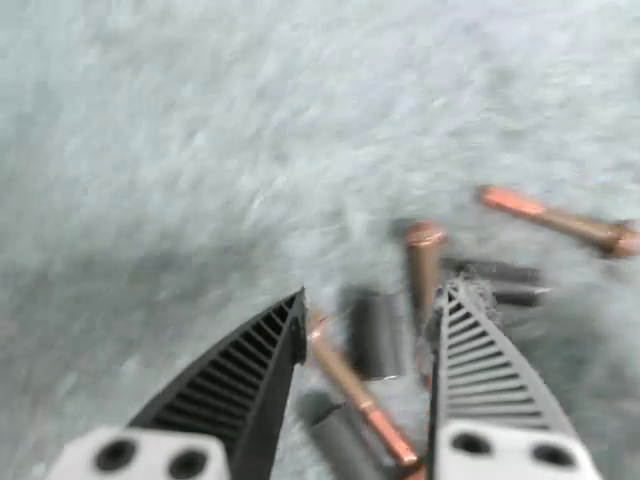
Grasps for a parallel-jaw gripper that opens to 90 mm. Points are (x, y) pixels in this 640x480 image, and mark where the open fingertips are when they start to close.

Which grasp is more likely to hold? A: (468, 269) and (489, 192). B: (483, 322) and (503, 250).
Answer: B

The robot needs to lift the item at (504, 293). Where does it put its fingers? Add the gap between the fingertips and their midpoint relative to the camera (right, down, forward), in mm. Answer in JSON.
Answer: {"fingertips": [[489, 331], [494, 244]], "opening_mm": 40, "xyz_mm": [78, 21, 204]}

